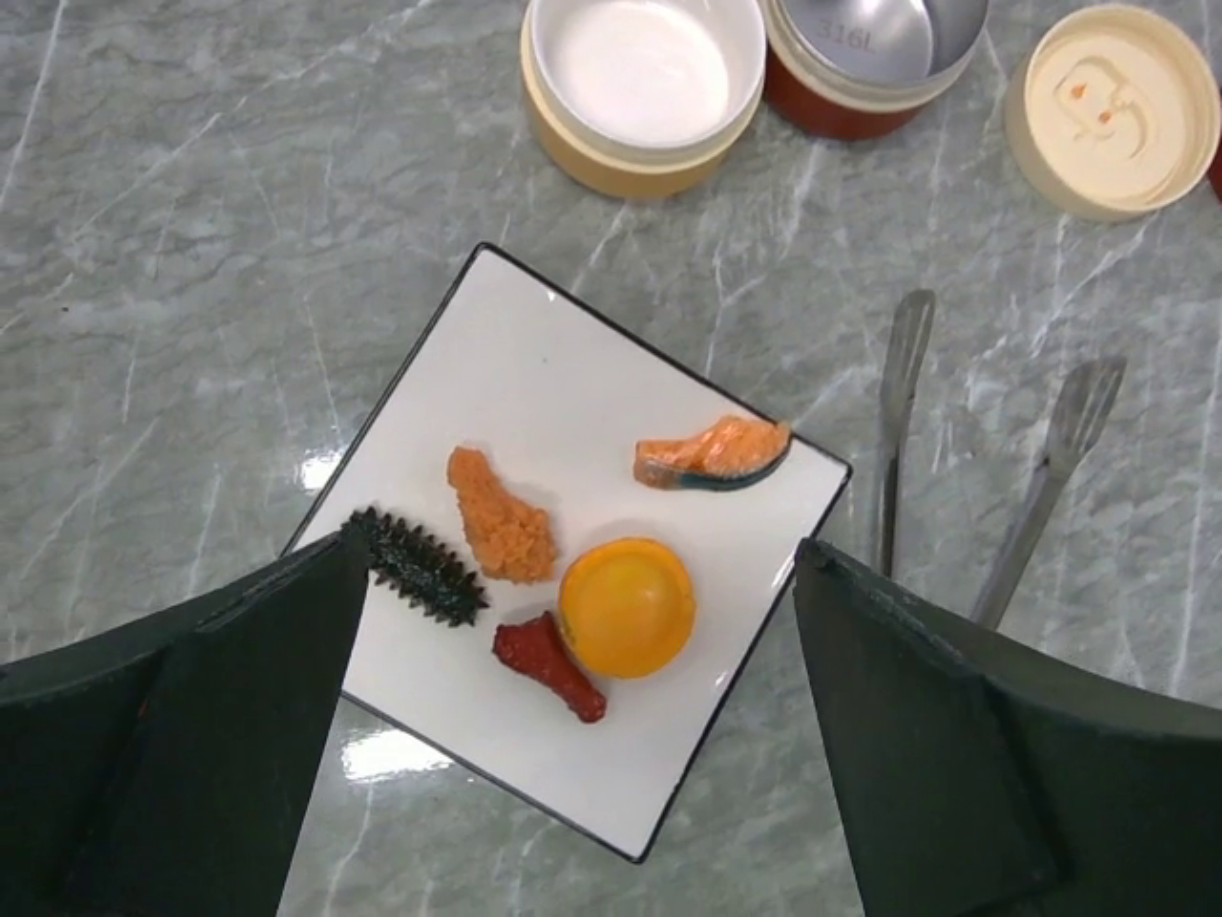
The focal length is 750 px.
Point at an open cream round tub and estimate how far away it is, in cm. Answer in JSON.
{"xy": [644, 77], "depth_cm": 37.9}
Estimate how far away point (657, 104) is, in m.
0.38
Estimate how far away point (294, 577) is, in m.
0.12
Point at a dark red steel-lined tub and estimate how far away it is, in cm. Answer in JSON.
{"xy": [841, 111], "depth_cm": 37.1}
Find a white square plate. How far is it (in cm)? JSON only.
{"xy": [554, 363], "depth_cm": 36.6}
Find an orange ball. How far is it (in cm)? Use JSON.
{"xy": [625, 606], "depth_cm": 33.8}
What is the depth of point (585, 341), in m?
0.37
